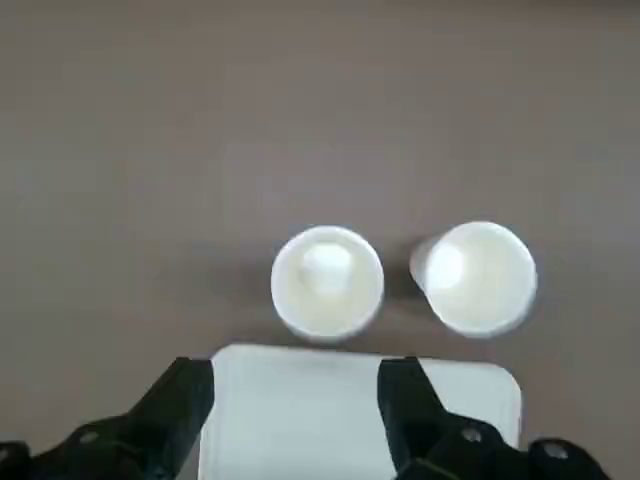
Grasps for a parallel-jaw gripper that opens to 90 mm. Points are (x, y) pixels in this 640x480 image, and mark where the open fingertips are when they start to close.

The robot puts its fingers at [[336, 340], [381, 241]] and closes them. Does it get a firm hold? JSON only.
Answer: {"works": true}

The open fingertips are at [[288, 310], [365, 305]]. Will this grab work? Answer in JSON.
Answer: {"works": false, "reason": "too_narrow"}

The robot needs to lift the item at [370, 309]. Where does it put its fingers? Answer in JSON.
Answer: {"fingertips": [[270, 303], [383, 311]]}

